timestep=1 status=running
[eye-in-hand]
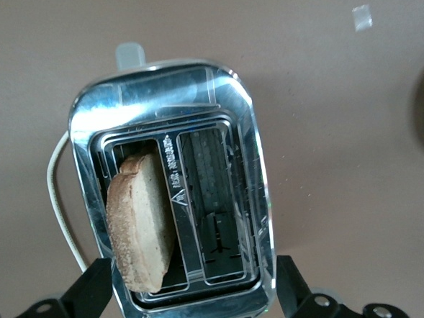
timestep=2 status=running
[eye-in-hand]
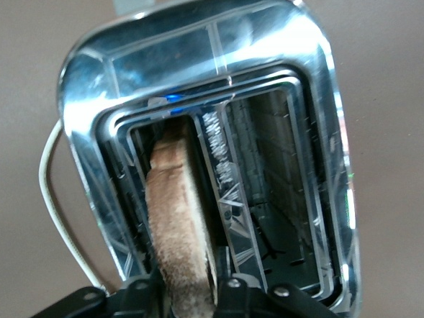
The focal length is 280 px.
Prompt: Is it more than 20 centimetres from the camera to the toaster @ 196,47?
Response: no

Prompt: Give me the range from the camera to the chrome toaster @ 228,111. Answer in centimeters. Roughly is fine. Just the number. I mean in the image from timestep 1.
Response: 22

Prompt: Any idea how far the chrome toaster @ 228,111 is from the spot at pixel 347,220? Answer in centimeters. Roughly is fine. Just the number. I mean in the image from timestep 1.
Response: 34

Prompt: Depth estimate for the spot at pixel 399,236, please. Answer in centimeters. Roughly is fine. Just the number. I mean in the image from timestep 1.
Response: 46

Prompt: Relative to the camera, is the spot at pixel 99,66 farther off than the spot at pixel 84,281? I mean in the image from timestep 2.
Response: no

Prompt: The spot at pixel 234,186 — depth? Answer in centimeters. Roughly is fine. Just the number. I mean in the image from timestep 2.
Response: 16

